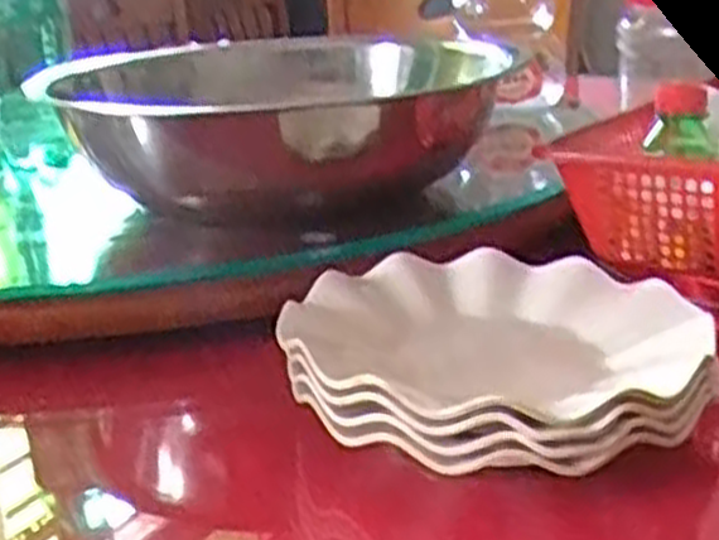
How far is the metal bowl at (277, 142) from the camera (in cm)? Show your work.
Opposite edges: (23, 93), (526, 59)
Actual size ~ 34.8 cm
Size in pixels = sqrt((526 - 23)**2 + (93 - 59)**2) = 504 px
Focal length ~ 1010 px
Depth = focal length * actual size / size in pixels = 1010 * 34.8 / 504 = 69.7 cm
